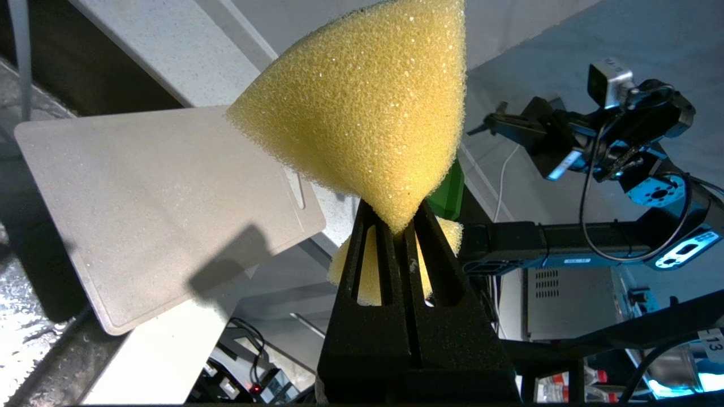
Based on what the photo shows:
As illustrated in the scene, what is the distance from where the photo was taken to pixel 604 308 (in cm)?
112.6

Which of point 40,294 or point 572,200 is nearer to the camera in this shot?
point 40,294

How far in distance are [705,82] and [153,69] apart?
1.15 meters

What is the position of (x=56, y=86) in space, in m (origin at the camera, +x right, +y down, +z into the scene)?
(-0.476, -0.188, 0.562)

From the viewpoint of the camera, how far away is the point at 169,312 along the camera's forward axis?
1.472 feet

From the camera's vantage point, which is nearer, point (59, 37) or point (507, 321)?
point (59, 37)

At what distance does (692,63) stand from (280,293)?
3.667ft

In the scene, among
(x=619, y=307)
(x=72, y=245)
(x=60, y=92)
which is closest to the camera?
(x=72, y=245)

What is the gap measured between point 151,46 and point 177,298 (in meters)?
0.35

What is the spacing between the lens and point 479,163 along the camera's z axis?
47.64 inches

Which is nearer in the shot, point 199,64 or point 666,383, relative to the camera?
point 199,64

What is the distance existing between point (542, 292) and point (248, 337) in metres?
1.01

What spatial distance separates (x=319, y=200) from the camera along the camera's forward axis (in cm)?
69.6

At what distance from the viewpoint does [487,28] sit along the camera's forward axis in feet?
1.69

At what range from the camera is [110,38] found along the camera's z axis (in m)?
0.49

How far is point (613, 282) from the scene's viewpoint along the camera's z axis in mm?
1171

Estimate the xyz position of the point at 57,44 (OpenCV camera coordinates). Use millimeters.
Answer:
(-428, -228, 509)

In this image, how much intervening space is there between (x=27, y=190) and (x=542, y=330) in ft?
4.41

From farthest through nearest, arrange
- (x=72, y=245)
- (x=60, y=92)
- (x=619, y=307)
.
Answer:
(x=619, y=307) > (x=60, y=92) > (x=72, y=245)

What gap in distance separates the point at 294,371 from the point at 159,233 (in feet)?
3.81

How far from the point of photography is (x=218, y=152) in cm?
55.8

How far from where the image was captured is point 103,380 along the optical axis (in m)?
0.38

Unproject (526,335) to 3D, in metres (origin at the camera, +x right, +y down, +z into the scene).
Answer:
(0.549, 0.434, 1.250)
